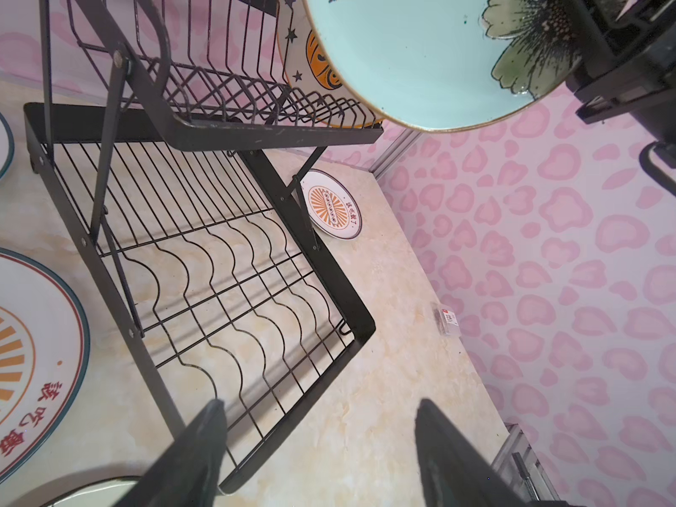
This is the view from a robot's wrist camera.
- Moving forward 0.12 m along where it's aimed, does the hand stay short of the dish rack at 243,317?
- yes
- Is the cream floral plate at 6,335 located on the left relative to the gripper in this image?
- yes
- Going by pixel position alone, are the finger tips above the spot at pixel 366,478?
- yes
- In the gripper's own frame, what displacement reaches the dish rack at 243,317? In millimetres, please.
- 94 mm to the left, 147 mm down, 234 mm forward
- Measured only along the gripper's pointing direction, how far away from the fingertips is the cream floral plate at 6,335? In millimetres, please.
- approximately 132 mm
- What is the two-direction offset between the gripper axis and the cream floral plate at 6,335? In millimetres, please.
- 269 mm to the left, 81 mm down
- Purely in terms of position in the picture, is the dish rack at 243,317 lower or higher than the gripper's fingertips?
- higher
